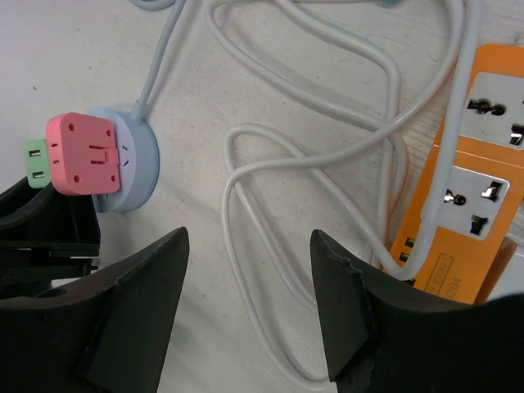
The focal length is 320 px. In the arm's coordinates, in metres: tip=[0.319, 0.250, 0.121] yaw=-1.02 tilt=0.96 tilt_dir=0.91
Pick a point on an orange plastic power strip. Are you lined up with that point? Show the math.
Orange plastic power strip: pixel (463, 268)
Where the gripper would land if it went straight down: (316, 222)
Offset right in the picture: about 0.093 m
Offset up in the picture: about -0.019 m
Picture right, in the arm's axes = (cos(yaw), sin(yaw)) = (cos(-1.02), sin(-1.02)) = (0.523, -0.852)
Picture up, in the arm's axes = (-sin(yaw), cos(yaw)) = (0.852, 0.523)
Move = offset right * picture right + offset up * picture up = 0.093 * (0.523, -0.852) + (-0.019) * (0.852, 0.523) = (0.032, -0.089) m
Target = tip + move = (0.319, 0.250) + (0.032, -0.089) = (0.351, 0.161) m
Distance to move = sqrt(0.032^2 + (-0.089)^2) = 0.095 m
Lined up (within 0.02 m)? 0.095 >= 0.02, so no
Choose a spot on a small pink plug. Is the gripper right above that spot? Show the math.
Small pink plug: pixel (83, 151)
Where the gripper would land if it went straight down: (316, 222)
Offset right in the picture: about -0.172 m
Offset up in the picture: about 0.055 m
Picture right, in the arm's axes = (cos(yaw), sin(yaw)) = (cos(-1.02), sin(-1.02)) = (0.523, -0.852)
Picture up, in the arm's axes = (-sin(yaw), cos(yaw)) = (0.852, 0.523)
Move = offset right * picture right + offset up * picture up = -0.172 * (0.523, -0.852) + 0.055 * (0.852, 0.523) = (-0.043, 0.175) m
Target = tip + move = (0.319, 0.250) + (-0.043, 0.175) = (0.276, 0.425) m
Distance to move = sqrt((-0.043)^2 + 0.175^2) = 0.180 m
Lined up (within 0.02 m)? 0.180 >= 0.02, so no
